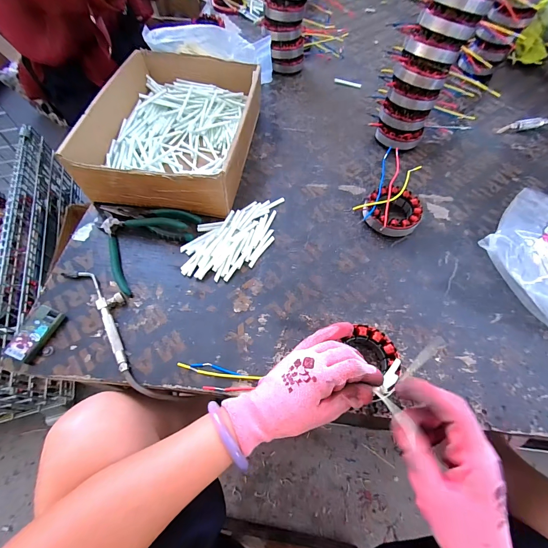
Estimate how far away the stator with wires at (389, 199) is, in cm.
49.1
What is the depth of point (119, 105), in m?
0.475
